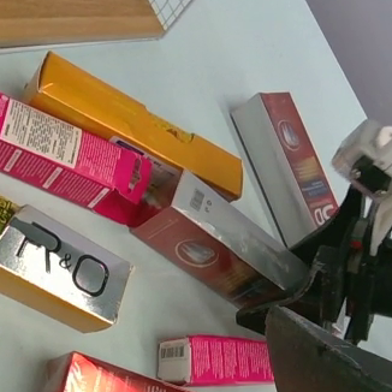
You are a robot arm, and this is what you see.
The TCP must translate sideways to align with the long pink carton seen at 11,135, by 79 millimeters to the left.
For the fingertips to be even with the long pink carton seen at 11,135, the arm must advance 182 millimeters.
